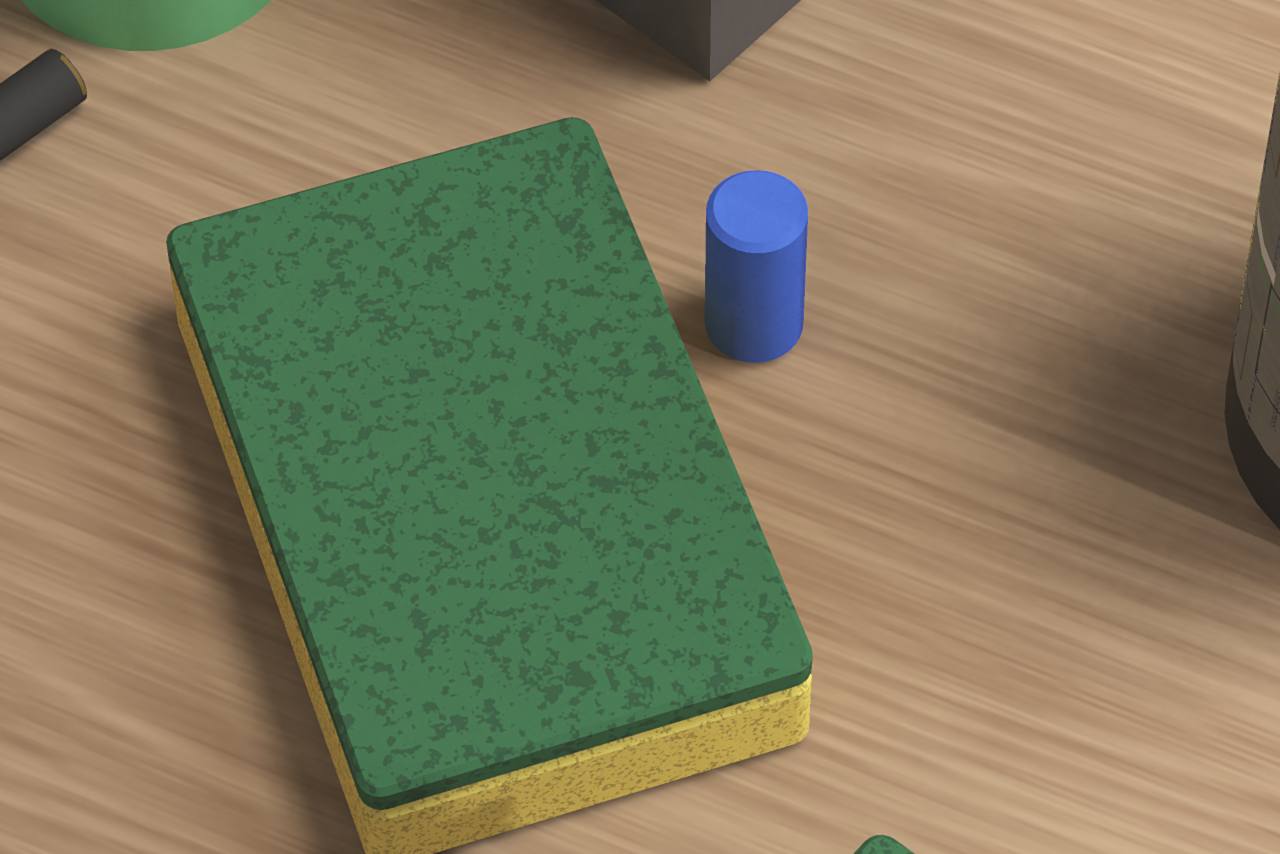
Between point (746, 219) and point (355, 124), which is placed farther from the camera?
point (355, 124)

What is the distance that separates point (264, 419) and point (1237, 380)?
0.15 metres

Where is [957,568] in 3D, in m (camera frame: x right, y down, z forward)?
(0.050, 0.022, 0.775)

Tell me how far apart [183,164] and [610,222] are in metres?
0.08

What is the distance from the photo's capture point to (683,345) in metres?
0.77

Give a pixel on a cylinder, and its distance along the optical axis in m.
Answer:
(755, 265), 0.772 m

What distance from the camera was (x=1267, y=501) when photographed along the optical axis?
30.60 inches

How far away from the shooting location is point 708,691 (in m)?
0.73

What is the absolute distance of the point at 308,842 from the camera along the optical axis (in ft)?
2.46

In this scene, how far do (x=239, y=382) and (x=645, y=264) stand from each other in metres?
0.07

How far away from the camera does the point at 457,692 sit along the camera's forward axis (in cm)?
73.4

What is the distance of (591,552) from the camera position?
748 mm

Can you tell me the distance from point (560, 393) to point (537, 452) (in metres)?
0.01

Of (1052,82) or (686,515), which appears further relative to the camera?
(1052,82)

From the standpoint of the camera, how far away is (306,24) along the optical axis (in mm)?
835

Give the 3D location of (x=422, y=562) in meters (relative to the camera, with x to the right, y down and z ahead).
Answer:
(-0.033, 0.021, 0.747)

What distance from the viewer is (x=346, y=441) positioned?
0.76 meters
